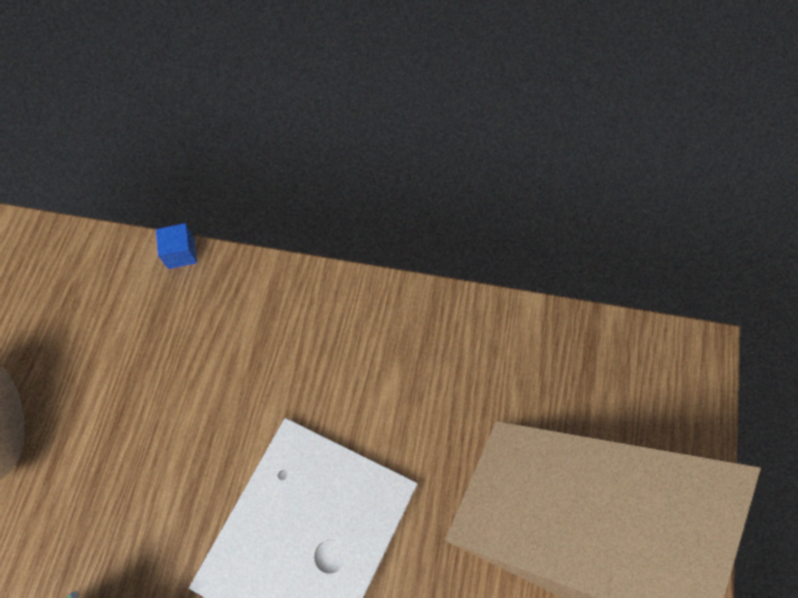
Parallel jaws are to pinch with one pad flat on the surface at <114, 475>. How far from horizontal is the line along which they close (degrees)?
90
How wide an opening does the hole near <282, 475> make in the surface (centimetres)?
0.7
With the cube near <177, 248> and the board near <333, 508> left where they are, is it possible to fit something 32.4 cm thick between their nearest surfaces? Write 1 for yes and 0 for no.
0
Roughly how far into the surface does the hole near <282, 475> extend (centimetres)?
0.4
